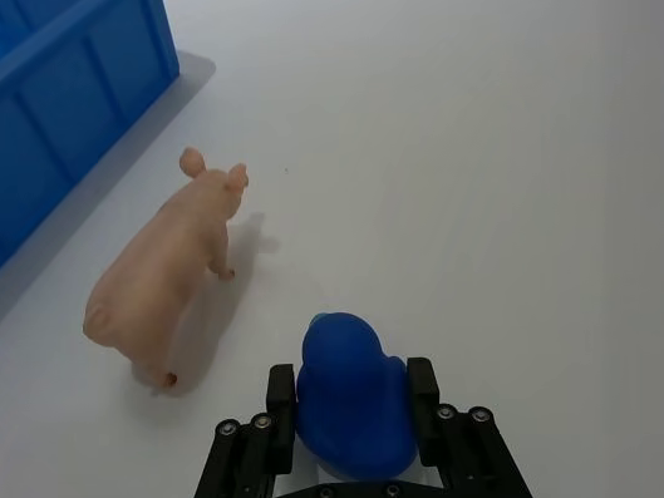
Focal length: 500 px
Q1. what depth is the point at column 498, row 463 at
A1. about 5.0 in

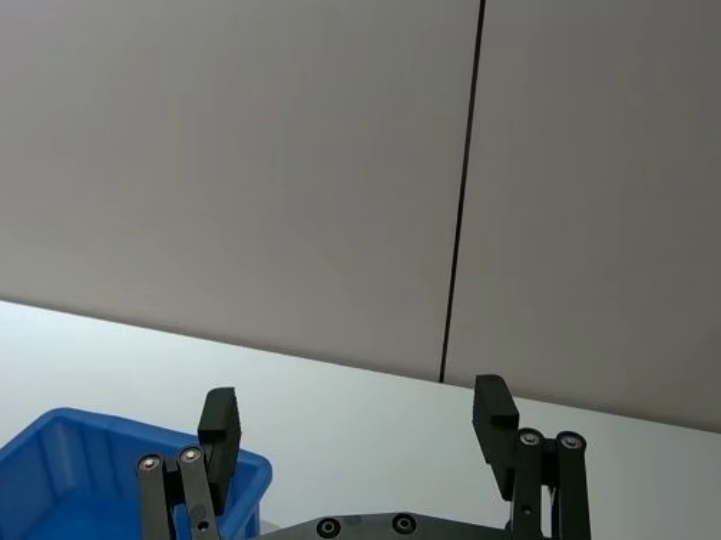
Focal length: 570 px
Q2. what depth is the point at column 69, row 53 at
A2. about 21.2 in

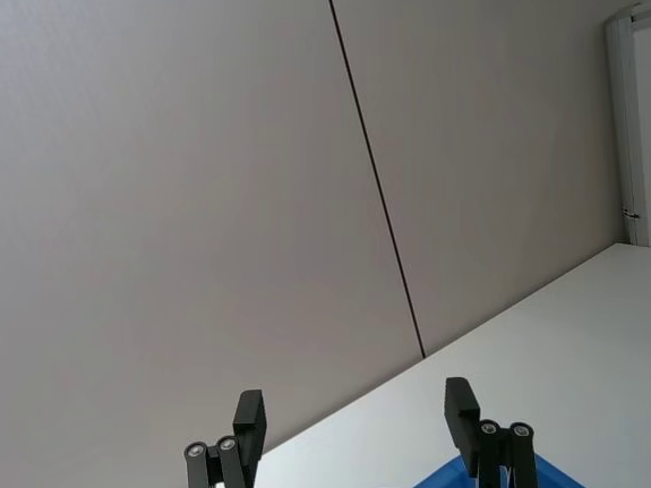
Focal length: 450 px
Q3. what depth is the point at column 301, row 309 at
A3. about 20.3 in

